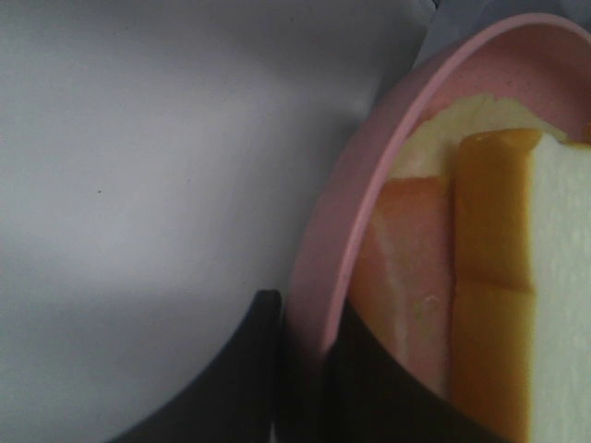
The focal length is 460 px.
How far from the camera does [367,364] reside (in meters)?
0.081

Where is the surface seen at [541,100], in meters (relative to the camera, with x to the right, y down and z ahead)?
(0.089, -0.038, 0.168)

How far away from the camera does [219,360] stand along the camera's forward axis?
0.083 metres

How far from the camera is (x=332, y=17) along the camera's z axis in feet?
0.791

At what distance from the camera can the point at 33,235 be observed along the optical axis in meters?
0.173

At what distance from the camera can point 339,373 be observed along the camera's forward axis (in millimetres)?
79

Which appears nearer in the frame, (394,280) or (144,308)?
(394,280)

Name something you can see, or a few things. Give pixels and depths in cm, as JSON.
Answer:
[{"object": "sandwich", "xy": [499, 278], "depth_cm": 11.6}]

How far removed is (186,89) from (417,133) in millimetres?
112

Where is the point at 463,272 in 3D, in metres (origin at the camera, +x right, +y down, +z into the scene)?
(0.045, 0.018, 0.124)

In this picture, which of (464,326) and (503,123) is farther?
(503,123)

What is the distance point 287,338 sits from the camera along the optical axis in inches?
3.84

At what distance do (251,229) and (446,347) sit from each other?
125 millimetres

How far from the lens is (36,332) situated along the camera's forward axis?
178mm

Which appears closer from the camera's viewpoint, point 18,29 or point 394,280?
point 394,280

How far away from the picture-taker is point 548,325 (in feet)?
0.385

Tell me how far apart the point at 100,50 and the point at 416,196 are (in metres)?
0.132

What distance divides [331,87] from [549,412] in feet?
0.592
